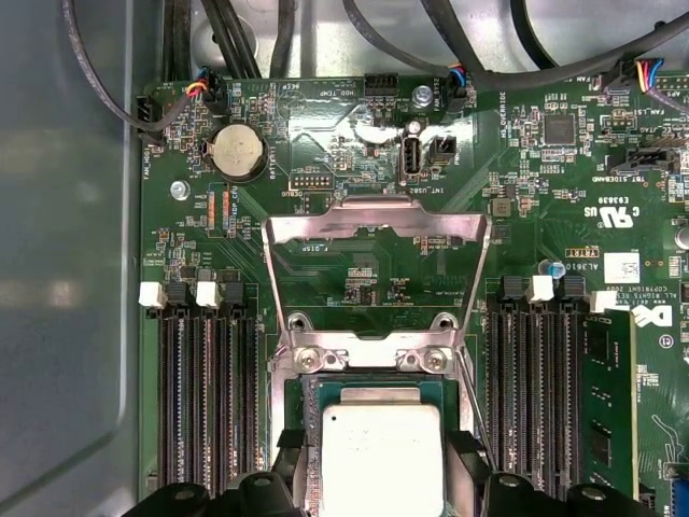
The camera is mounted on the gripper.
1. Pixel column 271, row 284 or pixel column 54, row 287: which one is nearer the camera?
pixel column 54, row 287
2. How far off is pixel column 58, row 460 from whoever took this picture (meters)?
0.125 meters
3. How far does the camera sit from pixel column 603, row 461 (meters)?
0.139 meters
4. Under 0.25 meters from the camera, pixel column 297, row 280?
yep
